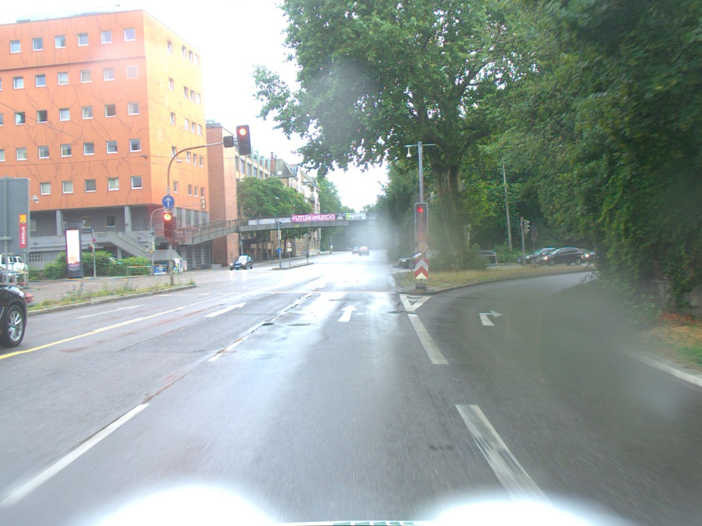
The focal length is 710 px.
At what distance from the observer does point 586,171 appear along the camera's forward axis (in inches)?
678

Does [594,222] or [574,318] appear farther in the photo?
[594,222]

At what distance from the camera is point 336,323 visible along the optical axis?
51.6 ft

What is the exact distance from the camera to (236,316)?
57.0 ft

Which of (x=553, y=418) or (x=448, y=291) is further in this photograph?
(x=448, y=291)

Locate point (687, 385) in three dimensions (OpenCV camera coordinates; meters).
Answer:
(3.95, 1.36, 8.32)

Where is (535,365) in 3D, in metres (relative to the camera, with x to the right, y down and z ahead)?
(2.56, 1.36, 9.83)

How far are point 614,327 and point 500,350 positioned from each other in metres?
3.22

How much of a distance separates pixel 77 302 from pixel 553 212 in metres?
15.0

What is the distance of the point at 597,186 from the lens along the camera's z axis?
17381 mm

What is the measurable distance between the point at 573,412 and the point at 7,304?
952 cm

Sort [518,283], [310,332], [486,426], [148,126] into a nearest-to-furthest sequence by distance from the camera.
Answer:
[486,426] < [310,332] < [518,283] < [148,126]

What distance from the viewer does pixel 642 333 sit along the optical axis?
1203cm

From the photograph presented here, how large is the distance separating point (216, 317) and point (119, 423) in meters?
11.1

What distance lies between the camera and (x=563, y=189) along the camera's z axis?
2098 centimetres

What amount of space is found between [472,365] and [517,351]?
1817 mm

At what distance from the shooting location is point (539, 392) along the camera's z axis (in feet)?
26.0

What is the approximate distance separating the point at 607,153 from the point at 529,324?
443cm

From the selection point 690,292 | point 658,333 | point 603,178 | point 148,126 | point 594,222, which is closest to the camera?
point 658,333

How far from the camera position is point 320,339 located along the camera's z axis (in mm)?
12534

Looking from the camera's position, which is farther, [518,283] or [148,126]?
[148,126]

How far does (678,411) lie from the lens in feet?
22.7

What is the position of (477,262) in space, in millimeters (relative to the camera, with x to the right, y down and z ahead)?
(7839, -11, 44071)
